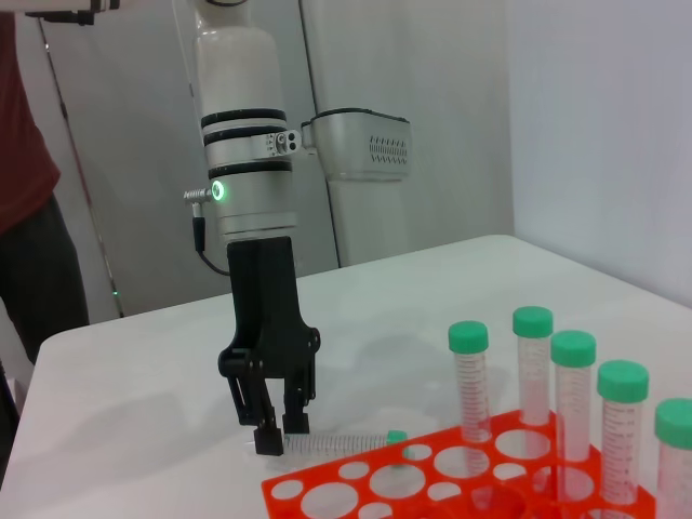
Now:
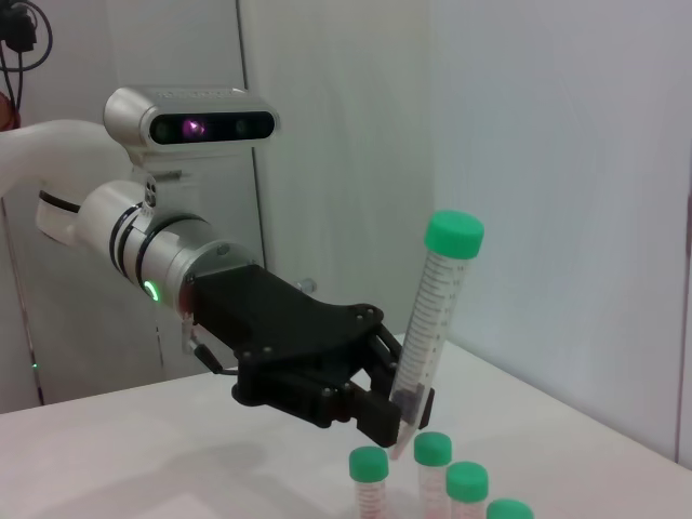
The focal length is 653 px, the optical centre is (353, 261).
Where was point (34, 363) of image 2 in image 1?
[114, 291]
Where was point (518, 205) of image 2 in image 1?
[601, 90]
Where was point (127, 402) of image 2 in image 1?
[212, 311]
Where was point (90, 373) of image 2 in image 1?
[168, 299]
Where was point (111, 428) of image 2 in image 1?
[201, 334]
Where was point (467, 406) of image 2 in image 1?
[550, 301]
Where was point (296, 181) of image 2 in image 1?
[355, 96]
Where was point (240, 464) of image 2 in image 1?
[327, 361]
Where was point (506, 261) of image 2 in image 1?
[588, 152]
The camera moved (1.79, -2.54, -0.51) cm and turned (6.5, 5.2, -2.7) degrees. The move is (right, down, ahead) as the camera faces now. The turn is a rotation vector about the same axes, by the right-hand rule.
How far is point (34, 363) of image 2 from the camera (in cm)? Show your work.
Same point in image 1: (114, 291)
Lens distortion: small
With the camera's turn undone = (114, 291) rotated by (-6.5, -5.2, 2.7) degrees = (38, 355)
Disparity in y = 355 - 363 = -8 px, too small to triangulate
Estimated depth: about 230.1 cm
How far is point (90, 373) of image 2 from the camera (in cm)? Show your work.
Same point in image 1: (168, 299)
Lens distortion: small
With the camera's turn undone = (168, 299) rotated by (-6.5, -5.2, 2.7) degrees = (96, 366)
Disparity in y = 366 - 373 = -7 px, too small to triangulate
Estimated depth: about 236.3 cm
